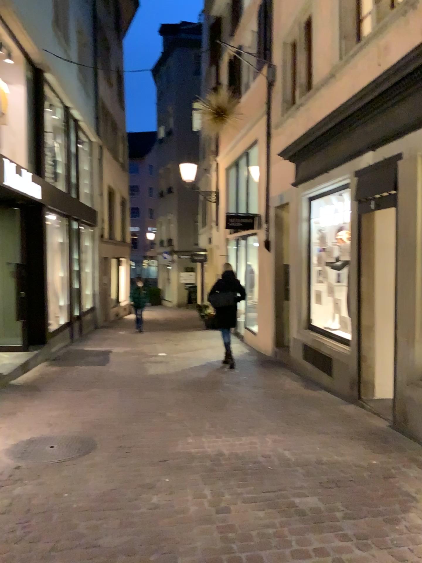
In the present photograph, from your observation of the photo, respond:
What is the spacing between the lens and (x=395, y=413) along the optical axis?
13.7 feet

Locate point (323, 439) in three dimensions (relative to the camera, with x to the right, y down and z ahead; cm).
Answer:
(96, 140, 398)

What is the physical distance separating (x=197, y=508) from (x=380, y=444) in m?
1.78

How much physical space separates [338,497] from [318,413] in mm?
1799

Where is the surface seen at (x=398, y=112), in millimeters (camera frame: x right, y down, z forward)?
(1667, -1448, 4152)

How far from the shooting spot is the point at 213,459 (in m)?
3.62

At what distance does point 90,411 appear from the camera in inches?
193

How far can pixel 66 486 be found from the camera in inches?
125

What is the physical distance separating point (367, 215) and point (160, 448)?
9.71ft

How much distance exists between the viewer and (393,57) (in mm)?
4039

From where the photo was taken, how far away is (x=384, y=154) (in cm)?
436

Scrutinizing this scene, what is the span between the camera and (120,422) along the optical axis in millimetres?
4574

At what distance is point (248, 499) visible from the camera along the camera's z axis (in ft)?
9.71

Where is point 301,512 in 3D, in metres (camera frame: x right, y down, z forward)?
(0.54, 1.41, 2.77)

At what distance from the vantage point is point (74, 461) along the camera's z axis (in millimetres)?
3594
